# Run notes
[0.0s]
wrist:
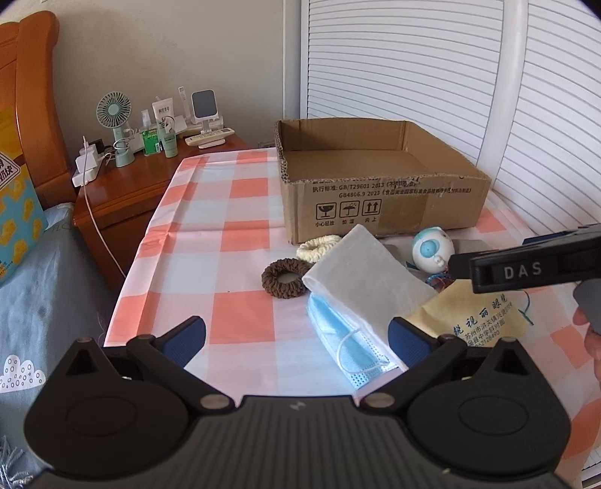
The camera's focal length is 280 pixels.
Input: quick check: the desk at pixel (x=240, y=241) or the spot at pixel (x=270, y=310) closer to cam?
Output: The spot at pixel (x=270, y=310).
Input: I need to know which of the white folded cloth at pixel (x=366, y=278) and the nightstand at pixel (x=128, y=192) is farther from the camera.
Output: The nightstand.
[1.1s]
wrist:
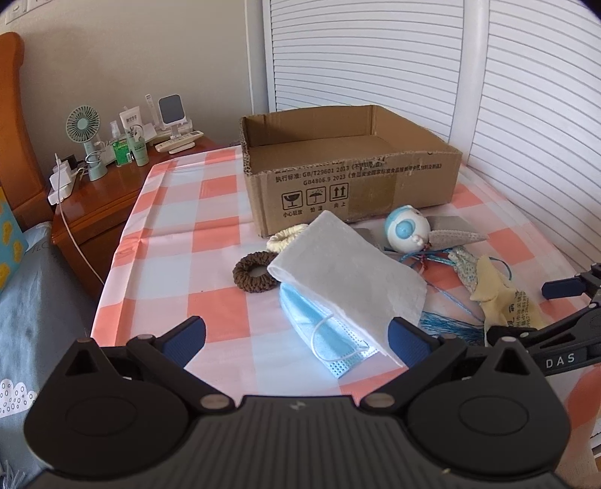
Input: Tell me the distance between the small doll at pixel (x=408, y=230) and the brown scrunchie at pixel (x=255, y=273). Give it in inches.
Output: Roughly 5.7 inches.
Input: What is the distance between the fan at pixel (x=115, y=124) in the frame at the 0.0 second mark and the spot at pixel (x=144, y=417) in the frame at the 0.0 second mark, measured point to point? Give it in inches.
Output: Roughly 31.0 inches.
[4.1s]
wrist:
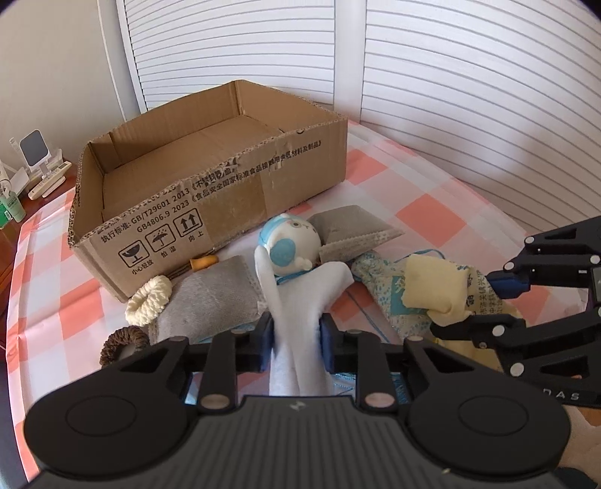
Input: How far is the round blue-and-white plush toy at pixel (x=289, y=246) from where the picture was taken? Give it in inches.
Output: Roughly 7.3 inches.
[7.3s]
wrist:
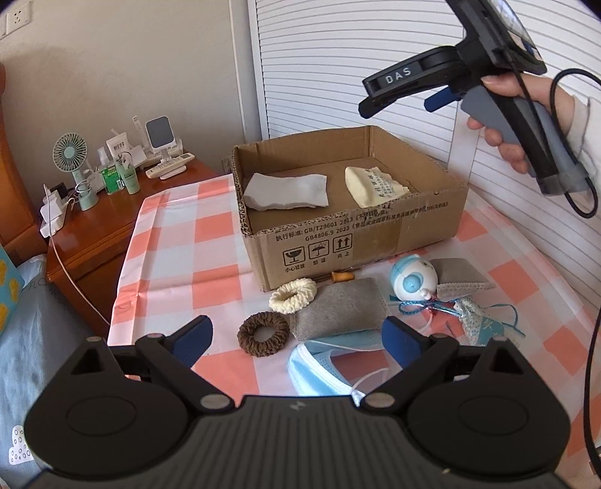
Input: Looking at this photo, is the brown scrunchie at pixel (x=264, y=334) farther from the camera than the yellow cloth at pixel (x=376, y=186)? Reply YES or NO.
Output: NO.
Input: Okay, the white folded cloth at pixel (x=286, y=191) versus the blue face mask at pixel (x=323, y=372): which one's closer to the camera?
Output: The blue face mask.
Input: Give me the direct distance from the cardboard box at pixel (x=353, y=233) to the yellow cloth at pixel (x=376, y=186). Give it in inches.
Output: Roughly 5.8 inches.
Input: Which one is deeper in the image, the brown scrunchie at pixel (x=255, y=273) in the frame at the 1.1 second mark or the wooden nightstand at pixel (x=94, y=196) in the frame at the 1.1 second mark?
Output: The wooden nightstand.
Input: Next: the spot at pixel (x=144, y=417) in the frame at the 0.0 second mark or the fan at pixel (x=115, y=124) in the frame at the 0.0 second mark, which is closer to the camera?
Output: The spot at pixel (x=144, y=417) in the frame at the 0.0 second mark.
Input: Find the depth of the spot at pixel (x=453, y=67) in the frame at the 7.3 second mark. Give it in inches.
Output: Roughly 5.9 inches.
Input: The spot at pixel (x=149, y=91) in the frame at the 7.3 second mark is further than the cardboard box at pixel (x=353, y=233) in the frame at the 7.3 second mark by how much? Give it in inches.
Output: Roughly 17.4 inches.
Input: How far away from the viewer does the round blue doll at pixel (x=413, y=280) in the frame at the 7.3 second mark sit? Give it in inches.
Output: Roughly 9.2 inches.
